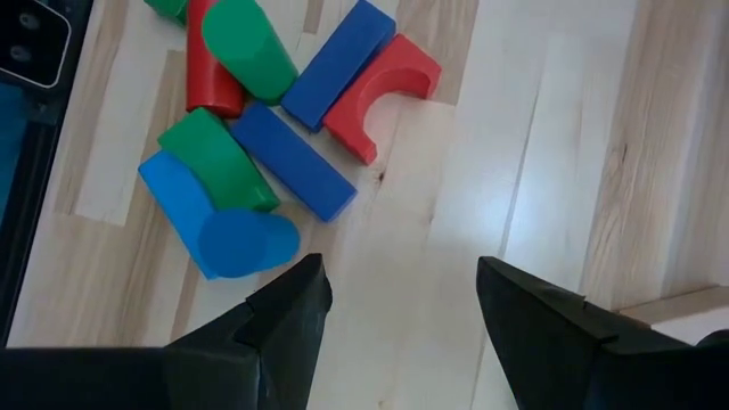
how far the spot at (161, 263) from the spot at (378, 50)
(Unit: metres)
approx 0.176 metres
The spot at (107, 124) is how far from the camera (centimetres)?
Approximately 22.3 centimetres.
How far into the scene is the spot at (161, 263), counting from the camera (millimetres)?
Depth: 218 millimetres.
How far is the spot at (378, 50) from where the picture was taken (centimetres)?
20.6 centimetres from the camera.
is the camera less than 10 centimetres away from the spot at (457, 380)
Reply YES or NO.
NO
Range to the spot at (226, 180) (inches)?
About 8.2 inches.
